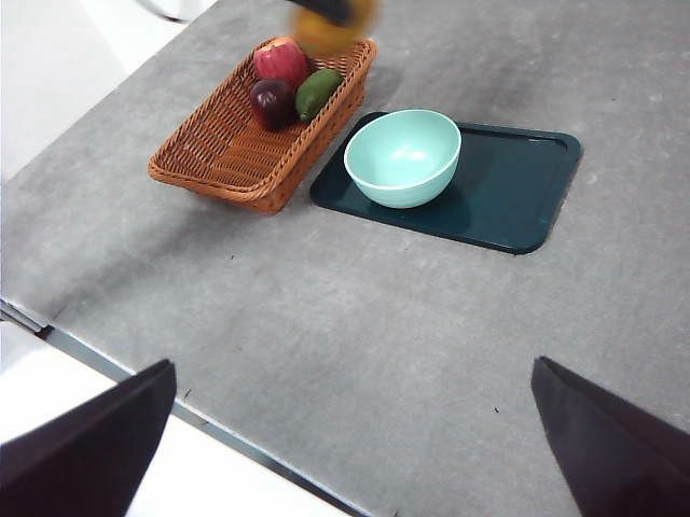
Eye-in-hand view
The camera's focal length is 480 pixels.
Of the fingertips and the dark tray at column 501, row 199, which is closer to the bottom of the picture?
The fingertips
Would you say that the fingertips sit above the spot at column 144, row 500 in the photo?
Yes
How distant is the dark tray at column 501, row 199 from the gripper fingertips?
Roughly 406 mm
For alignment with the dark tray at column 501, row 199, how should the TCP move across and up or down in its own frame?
Right by 149 mm / down by 52 mm
